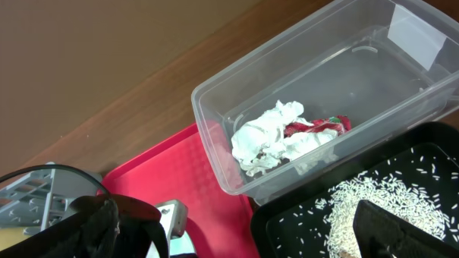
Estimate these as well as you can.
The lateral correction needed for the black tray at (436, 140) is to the right.
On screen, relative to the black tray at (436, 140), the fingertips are lower.
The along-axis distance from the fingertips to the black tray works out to 20cm.
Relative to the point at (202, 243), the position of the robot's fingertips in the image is higher.
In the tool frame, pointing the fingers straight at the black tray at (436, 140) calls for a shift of 25cm right and 8cm down.
